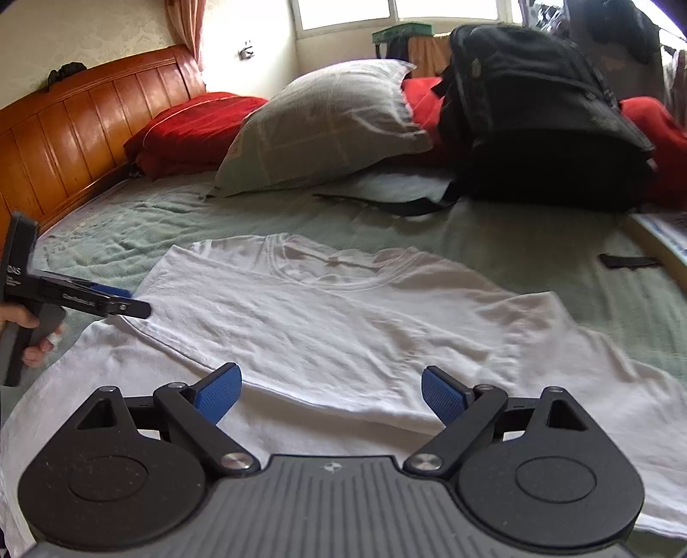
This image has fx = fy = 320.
What depth would a depth sensor at the camera report for point [478, 122] in meters? A rough figure will do. Answer in JSON. -> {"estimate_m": 0.33}
Measured from the camera, is point [407, 379] farther than point [243, 219]? Answer in JSON. -> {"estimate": false}
How much distance separates the camera from point [403, 40] in meters? A rough figure will do. Answer in JSON. -> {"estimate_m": 1.24}
How far is point [129, 275] from where the picture was taken in meters? A rough figure will do. Answer in JSON. -> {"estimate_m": 0.41}
Of point [102, 168] and point [353, 116], which has the smaller depth? Answer in JSON. -> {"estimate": "point [353, 116]"}
